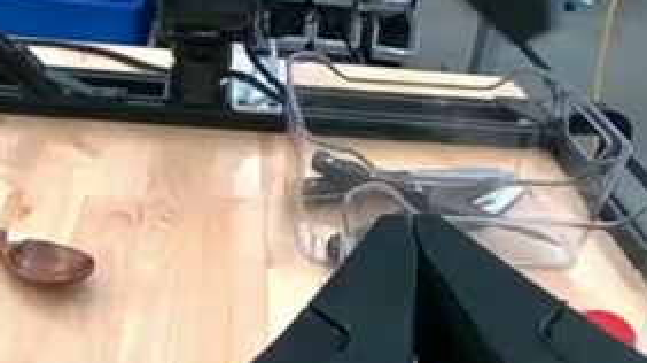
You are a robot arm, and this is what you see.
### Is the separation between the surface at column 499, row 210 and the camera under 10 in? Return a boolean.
false

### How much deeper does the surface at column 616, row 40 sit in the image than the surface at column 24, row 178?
132.4 in

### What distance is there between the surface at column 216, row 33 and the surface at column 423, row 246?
24.3 in

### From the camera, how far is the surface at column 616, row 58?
145.7 in

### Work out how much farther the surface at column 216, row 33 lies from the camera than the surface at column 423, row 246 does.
23.2 in

